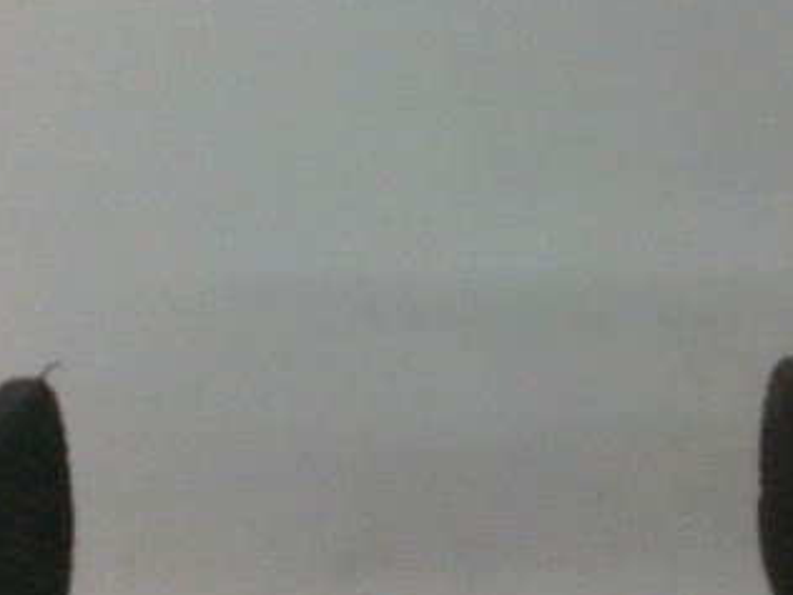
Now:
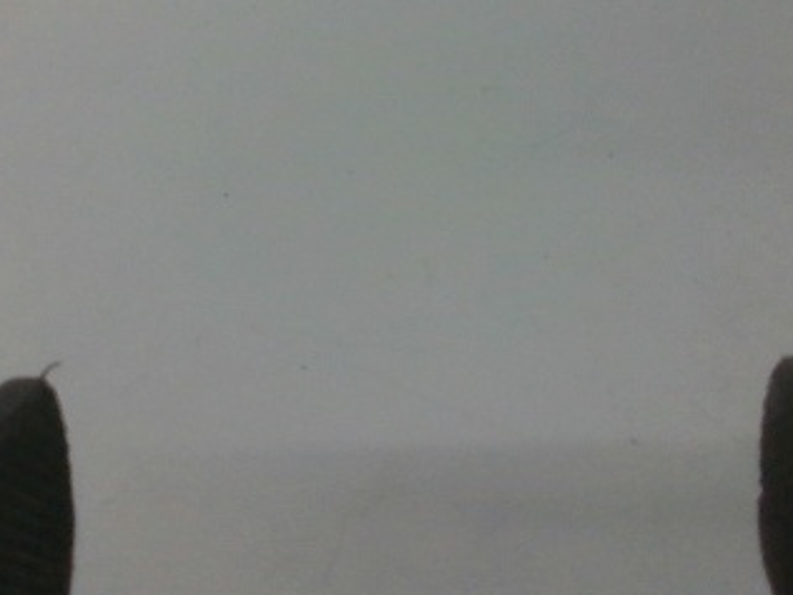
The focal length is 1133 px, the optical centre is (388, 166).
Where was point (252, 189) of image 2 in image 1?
[251, 220]
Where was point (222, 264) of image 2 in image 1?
[224, 306]
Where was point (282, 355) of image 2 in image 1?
[281, 405]
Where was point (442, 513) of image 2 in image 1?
[427, 569]
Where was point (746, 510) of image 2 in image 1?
[699, 563]
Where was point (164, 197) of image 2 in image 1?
[168, 230]
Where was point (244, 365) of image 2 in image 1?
[247, 416]
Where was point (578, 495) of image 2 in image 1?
[549, 549]
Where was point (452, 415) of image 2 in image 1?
[437, 467]
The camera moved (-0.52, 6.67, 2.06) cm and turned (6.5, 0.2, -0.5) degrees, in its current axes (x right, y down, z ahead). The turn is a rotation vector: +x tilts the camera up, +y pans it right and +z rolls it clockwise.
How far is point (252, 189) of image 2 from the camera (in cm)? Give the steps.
Same point in image 1: (251, 220)
Lens distortion: small
With the camera's turn undone = (251, 220) rotated by (-6.5, -0.2, 0.5) degrees = (244, 349)
Parallax in y = 349 − 189 = 160 px
Pixels from centre = 349 − 166 = 183 px
Depth = (focal length × move down − pixels from centre × move ahead) / parallax = (1133 × 6.67 − 183 × 2.06) / 160 = (7557.11 − 376.98) / 160 = 7180.13 / 160 = 44.9 cm
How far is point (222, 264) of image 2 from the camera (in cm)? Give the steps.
Same point in image 1: (224, 306)
Lens distortion: small
With the camera's turn undone = (224, 306) rotated by (-6.5, -0.2, 0.5) degrees = (215, 438)
Parallax in y = 438 − 264 = 174 px
Pixels from centre = 438 − 166 = 272 px
Depth = (focal length × move down − pixels from centre × move ahead) / parallax = (1133 × 6.67 − 272 × 2.06) / 174 = (7557.11 − 560.32) / 174 = 6996.79 / 174 = 40.2 cm
